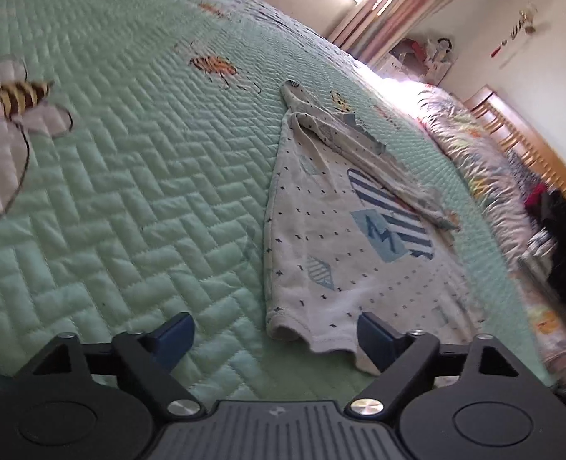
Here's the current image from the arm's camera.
<question>Guess how far pixel (x=432, y=53) is from the lens. I need it in cm.</question>
<answer>Somewhere near 208.7 cm.</answer>
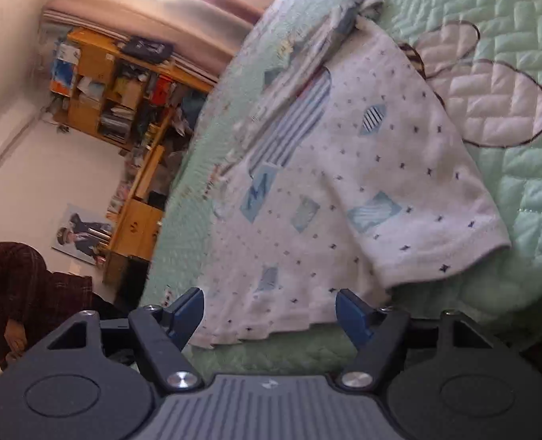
<question>Guess how far pixel (x=369, y=165) is from the lens. I need it in cm.</question>
<answer>Somewhere near 20.7 cm.</answer>
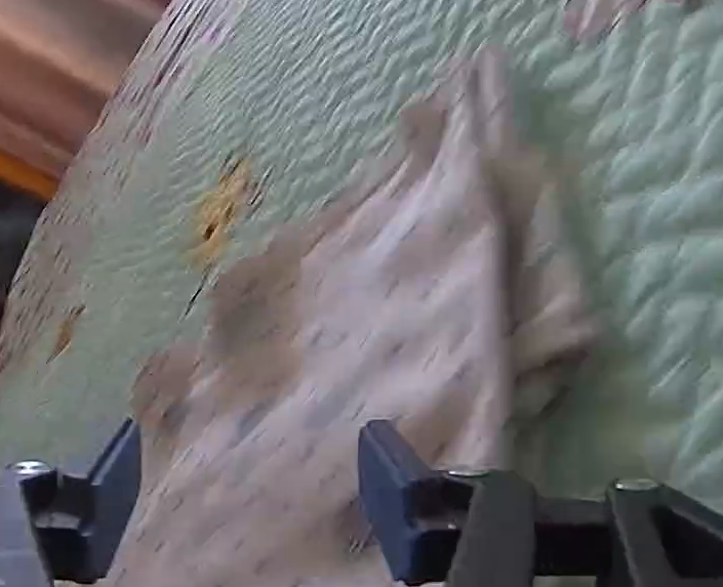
<question>Guess how far pixel (x=508, y=244) is from the lens. I need it in cm.</question>
<answer>Somewhere near 20.0 cm.</answer>
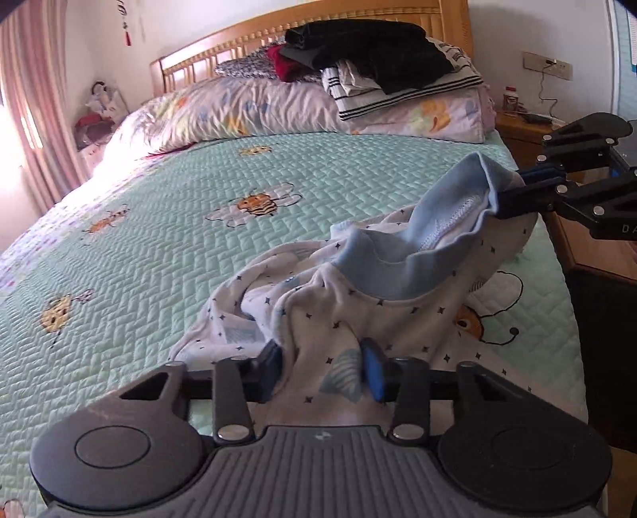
<question>Guess how far pixel (x=291, y=443) is from the lens. I need it in cm.</question>
<answer>Somewhere near 5.8 cm.</answer>
